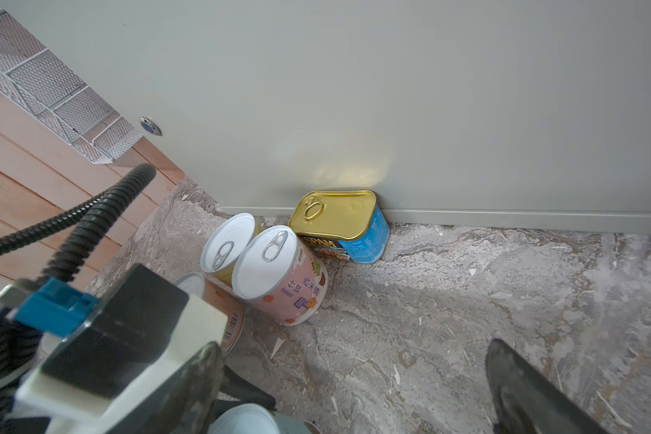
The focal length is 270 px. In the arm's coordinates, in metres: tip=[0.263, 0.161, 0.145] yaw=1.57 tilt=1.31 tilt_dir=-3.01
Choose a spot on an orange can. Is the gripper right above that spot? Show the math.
Orange can: at (232, 306)
Going straight down, the gripper lands at: (440, 425)
Gap right in the picture ≈ -0.198 m
Gap up in the picture ≈ 0.110 m
Picture right, in the arm's axes = (cos(yaw), sin(yaw)) = (cos(1.57), sin(1.57)) = (0.001, 1.000)
Picture up, in the arm's axes = (-sin(yaw), cos(yaw)) = (-1.000, 0.001)
Move = gap right · picture right + gap up · picture up = -0.198 · (0.001, 1.000) + 0.110 · (-1.000, 0.001) = (-0.110, -0.198) m
Goal = tip + move = (0.263, 0.161) + (-0.110, -0.198) = (0.153, -0.037) m
Distance to move = √((-0.110)² + (-0.198)²) = 0.227 m
Lined up (within 0.02 m)? 0.227 ≥ 0.02, so no
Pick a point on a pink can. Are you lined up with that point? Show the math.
Pink can: at (280, 273)
Going straight down, the gripper lands at: (440, 425)
Gap right in the picture ≈ -0.102 m
Gap up in the picture ≈ 0.099 m
Picture right, in the arm's axes = (cos(yaw), sin(yaw)) = (cos(1.57), sin(1.57)) = (0.001, 1.000)
Picture up, in the arm's axes = (-sin(yaw), cos(yaw)) = (-1.000, 0.001)
Move = gap right · picture right + gap up · picture up = -0.102 · (0.001, 1.000) + 0.099 · (-1.000, 0.001) = (-0.099, -0.102) m
Goal = tip + move = (0.263, 0.161) + (-0.099, -0.102) = (0.164, 0.059) m
Distance to move = √((-0.099)² + (-0.102)²) = 0.142 m
Lined up (within 0.02 m)? 0.142 ≥ 0.02, so no
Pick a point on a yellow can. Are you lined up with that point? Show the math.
Yellow can: at (228, 244)
Going straight down, the gripper lands at: (440, 425)
Gap right in the picture ≈ -0.188 m
Gap up in the picture ≈ 0.160 m
Picture right, in the arm's axes = (cos(yaw), sin(yaw)) = (cos(1.57), sin(1.57)) = (0.001, 1.000)
Picture up, in the arm's axes = (-sin(yaw), cos(yaw)) = (-1.000, 0.001)
Move = gap right · picture right + gap up · picture up = -0.188 · (0.001, 1.000) + 0.160 · (-1.000, 0.001) = (-0.160, -0.188) m
Goal = tip + move = (0.263, 0.161) + (-0.160, -0.188) = (0.103, -0.027) m
Distance to move = √((-0.160)² + (-0.188)²) = 0.247 m
Lined up (within 0.02 m)? 0.247 ≥ 0.02, so no
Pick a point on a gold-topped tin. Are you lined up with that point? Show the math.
Gold-topped tin: at (339, 223)
Going straight down, the gripper lands at: (440, 425)
Gap right in the picture ≈ -0.051 m
Gap up in the picture ≈ 0.144 m
Picture right, in the arm's axes = (cos(yaw), sin(yaw)) = (cos(1.57), sin(1.57)) = (0.001, 1.000)
Picture up, in the arm's axes = (-sin(yaw), cos(yaw)) = (-1.000, 0.001)
Move = gap right · picture right + gap up · picture up = -0.051 · (0.001, 1.000) + 0.144 · (-1.000, 0.001) = (-0.144, -0.051) m
Goal = tip + move = (0.263, 0.161) + (-0.144, -0.051) = (0.119, 0.110) m
Distance to move = √((-0.144)² + (-0.051)²) = 0.153 m
Lined up (within 0.02 m)? 0.153 ≥ 0.02, so no
